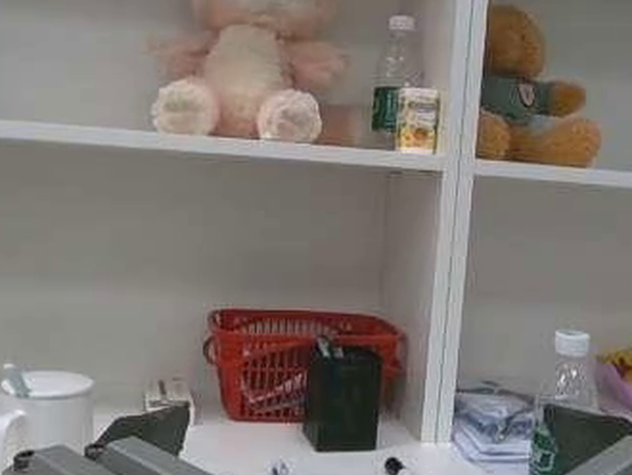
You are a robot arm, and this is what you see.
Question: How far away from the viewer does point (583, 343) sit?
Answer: 27.5 in.

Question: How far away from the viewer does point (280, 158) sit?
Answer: 33.3 in.

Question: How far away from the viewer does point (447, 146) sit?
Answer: 34.7 in.

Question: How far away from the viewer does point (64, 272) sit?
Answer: 41.0 in.

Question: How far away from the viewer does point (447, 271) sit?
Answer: 35.1 in.

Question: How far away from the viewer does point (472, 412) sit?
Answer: 36.3 in.

